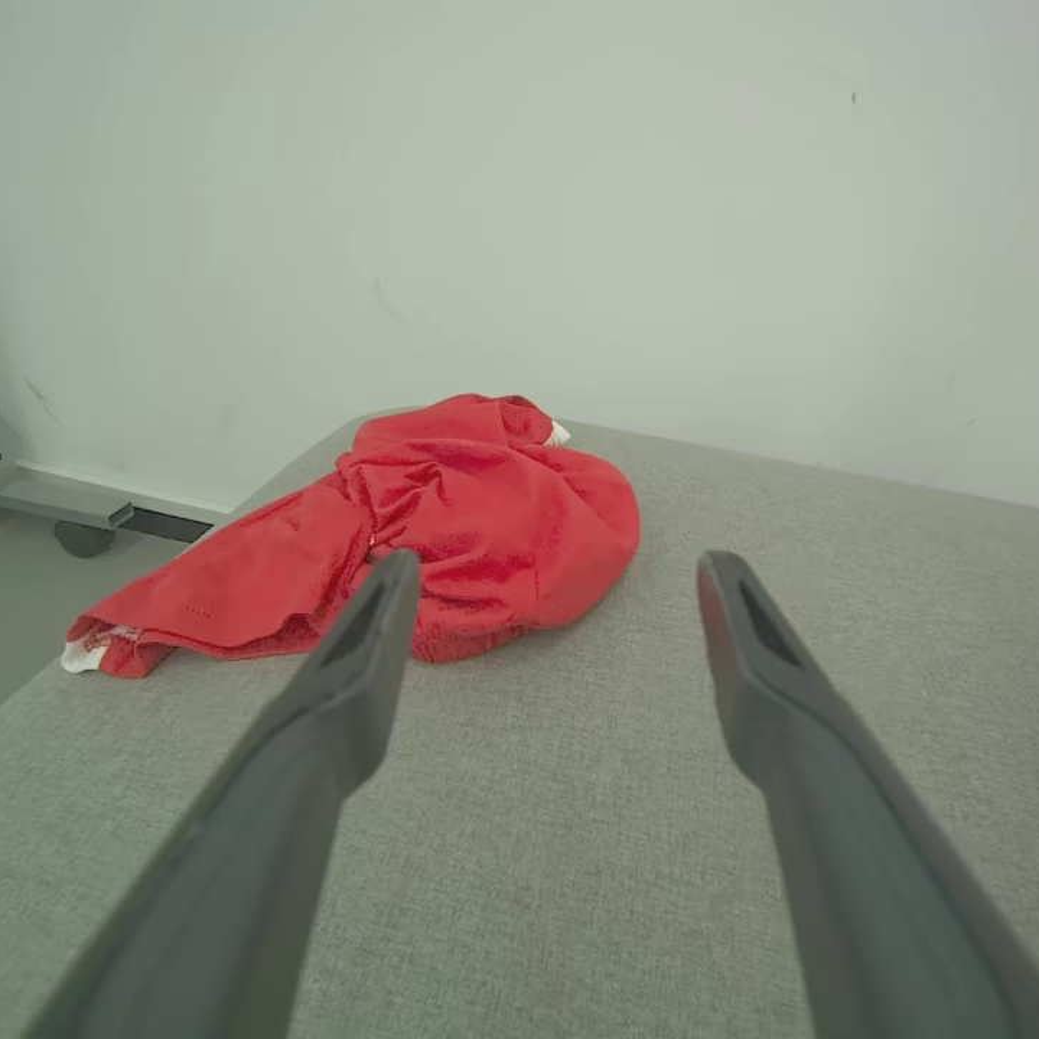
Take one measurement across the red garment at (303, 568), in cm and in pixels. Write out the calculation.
Actual size ≈ 26.2 cm
Edges: (68, 633), (627, 481)
Size in the image = √((627 - 68)² + (633 - 481)²) = 579 px
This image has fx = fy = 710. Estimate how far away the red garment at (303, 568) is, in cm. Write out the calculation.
Distance = focal length · actual size / size in the image = 710 · 26.2 / 579 = 32.1 cm
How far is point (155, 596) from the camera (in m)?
0.30
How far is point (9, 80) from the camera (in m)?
0.67
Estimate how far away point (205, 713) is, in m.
0.27
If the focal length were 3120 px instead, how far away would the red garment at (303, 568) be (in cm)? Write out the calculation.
Distance = focal length · actual size / size in the image = 3120 · 26.2 / 579 = 141.2 cm
